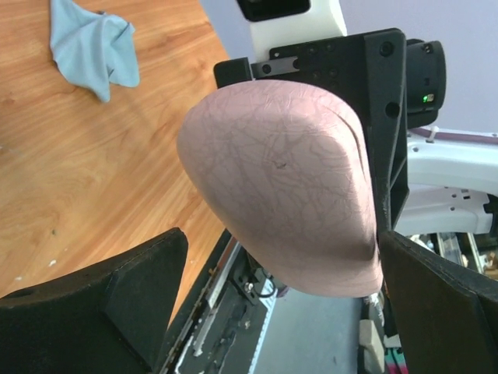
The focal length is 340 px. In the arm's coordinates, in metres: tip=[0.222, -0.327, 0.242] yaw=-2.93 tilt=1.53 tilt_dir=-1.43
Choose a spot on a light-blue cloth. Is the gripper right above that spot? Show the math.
Light-blue cloth: at (92, 50)
Going straight down, the gripper lands at: (21, 305)
Gap right in the picture: about -0.052 m (as if seen from straight overhead; perspective puts the point's pixel right of the landing spot)
Gap up in the picture: about 0.244 m
Picture right, in the arm's axes = (cos(yaw), sin(yaw)) = (cos(-2.93), sin(-2.93)) = (-0.978, -0.210)
Picture up, in the arm's axes = (-sin(yaw), cos(yaw)) = (0.210, -0.978)
Move = gap right * picture right + gap up * picture up = -0.052 * (-0.978, -0.210) + 0.244 * (0.210, -0.978) = (0.102, -0.228) m
New position = tip + move = (0.222, -0.327) + (0.102, -0.228) = (0.324, -0.555) m
Distance to move = sqrt(0.102^2 + (-0.228)^2) = 0.250 m
Lined up (within 0.02 m)? 0.250 >= 0.02, so no
